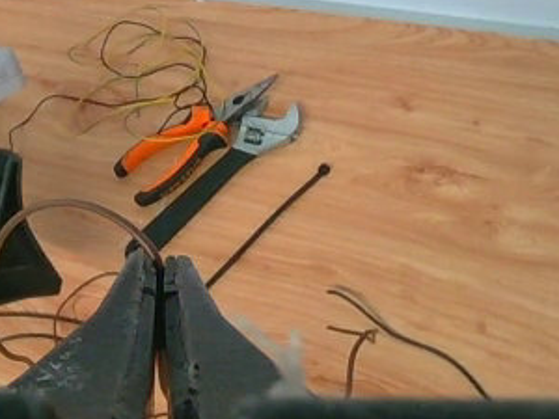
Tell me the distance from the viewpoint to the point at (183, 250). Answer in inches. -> 22.6 inches
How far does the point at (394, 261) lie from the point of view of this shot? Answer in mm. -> 547 millimetres
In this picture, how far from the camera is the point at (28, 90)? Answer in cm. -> 69.0 centimetres
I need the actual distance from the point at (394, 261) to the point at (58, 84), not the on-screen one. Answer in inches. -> 14.4 inches
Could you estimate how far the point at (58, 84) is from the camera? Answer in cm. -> 68.7 centimetres
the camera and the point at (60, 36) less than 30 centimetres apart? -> no
